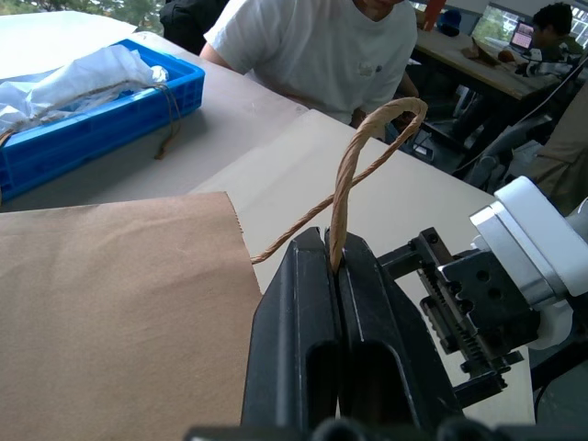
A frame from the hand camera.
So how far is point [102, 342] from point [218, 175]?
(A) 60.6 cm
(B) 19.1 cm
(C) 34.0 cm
C
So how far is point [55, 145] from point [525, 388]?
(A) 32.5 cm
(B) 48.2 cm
B
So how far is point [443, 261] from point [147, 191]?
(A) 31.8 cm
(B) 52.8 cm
A
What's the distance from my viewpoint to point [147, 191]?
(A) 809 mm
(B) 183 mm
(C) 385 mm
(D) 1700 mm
C
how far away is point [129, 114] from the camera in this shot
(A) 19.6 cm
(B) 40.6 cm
B
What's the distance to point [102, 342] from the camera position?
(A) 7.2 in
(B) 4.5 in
B
